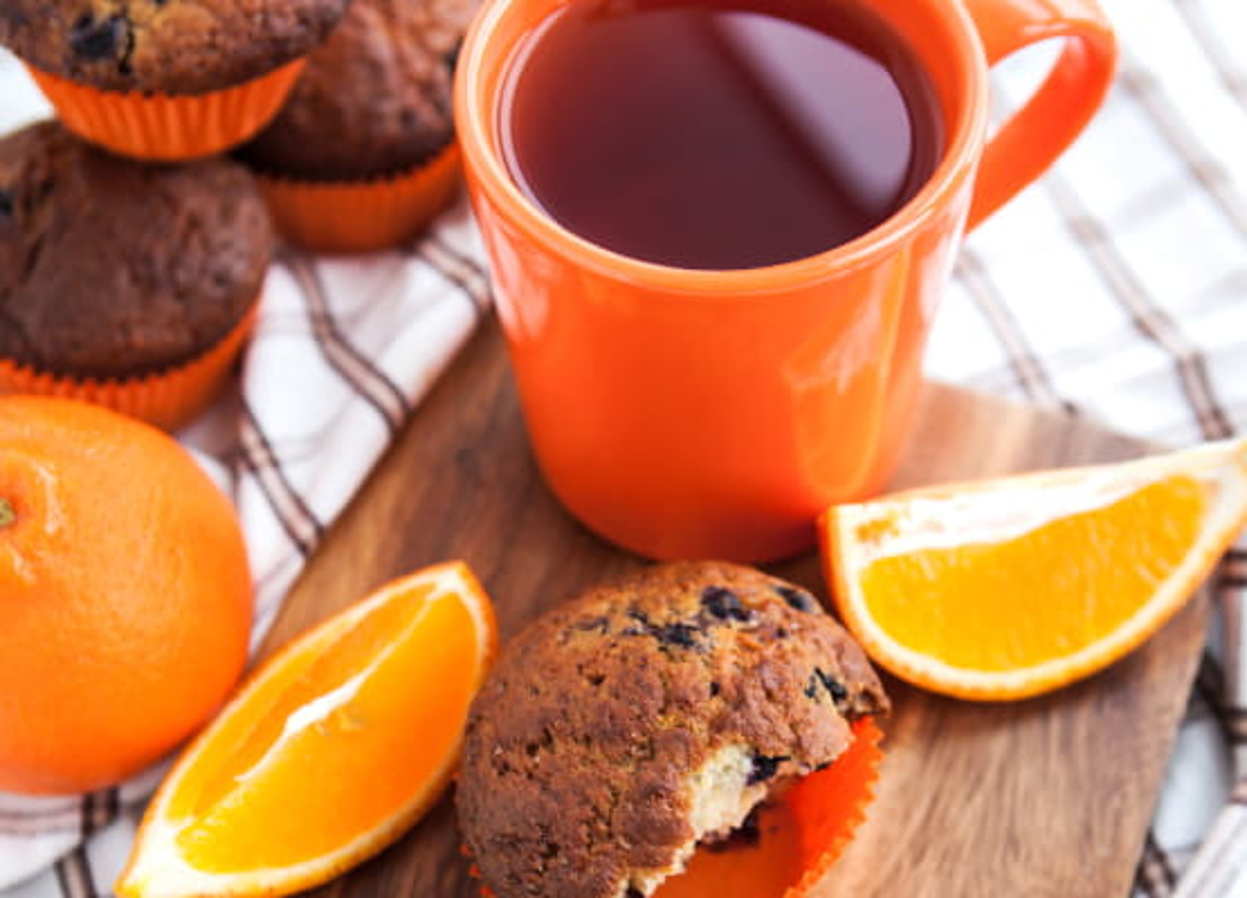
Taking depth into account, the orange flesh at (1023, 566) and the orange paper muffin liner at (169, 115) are 19.4 cm apart.
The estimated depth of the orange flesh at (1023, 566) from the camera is 45.7 cm.
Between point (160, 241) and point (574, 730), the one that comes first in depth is point (574, 730).
